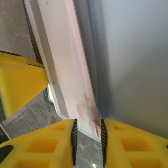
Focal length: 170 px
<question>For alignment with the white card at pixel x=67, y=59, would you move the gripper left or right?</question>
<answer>left</answer>
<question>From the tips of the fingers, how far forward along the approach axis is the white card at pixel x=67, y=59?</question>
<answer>2.5 cm</answer>
